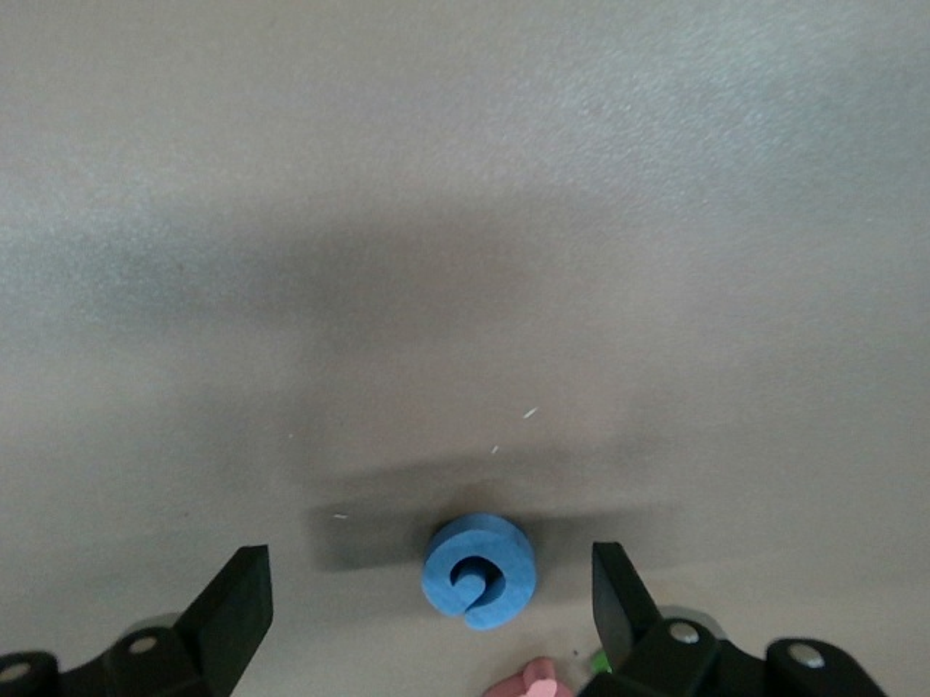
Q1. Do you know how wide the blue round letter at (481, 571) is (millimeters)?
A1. About 32mm

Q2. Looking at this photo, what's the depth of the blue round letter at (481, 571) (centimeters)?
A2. About 15.6cm

